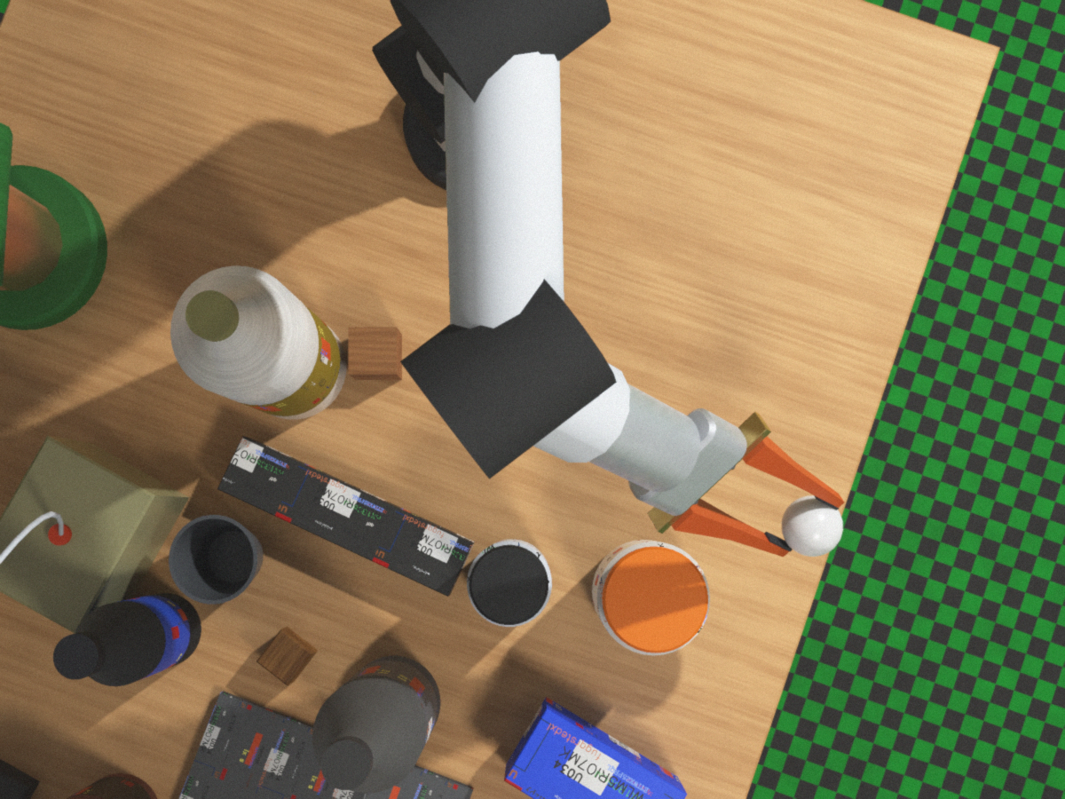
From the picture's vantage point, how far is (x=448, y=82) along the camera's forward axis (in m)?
0.785

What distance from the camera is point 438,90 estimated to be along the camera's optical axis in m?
0.980

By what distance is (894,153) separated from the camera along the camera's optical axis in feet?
4.010

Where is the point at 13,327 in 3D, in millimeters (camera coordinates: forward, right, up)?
(1189, -423, 59)

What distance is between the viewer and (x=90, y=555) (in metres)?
1.086

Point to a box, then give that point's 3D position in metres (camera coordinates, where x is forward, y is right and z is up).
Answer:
(346,516), at (1.162, -0.148, -0.093)

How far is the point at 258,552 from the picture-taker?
1.140 metres

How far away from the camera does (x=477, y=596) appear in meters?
1.065

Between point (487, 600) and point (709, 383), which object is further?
point (709, 383)

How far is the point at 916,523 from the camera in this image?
1.937 m

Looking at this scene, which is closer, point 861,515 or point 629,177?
point 629,177

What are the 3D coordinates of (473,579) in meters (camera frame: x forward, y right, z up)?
(1.066, -0.043, -0.131)

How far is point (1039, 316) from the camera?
6.428 feet

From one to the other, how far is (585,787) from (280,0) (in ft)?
2.272

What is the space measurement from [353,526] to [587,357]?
437mm

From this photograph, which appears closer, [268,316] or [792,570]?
[268,316]

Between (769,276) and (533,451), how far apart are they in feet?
0.800

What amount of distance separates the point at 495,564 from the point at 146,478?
0.307 meters
